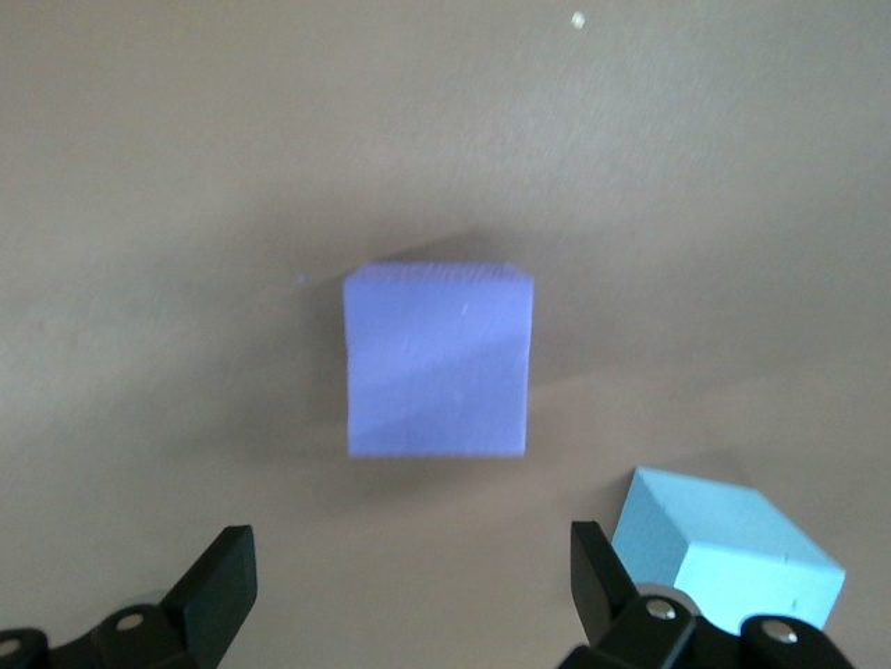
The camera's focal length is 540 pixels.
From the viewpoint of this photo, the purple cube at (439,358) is 178 mm away.
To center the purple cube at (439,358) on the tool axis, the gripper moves 8 mm to the right and 50 mm up.
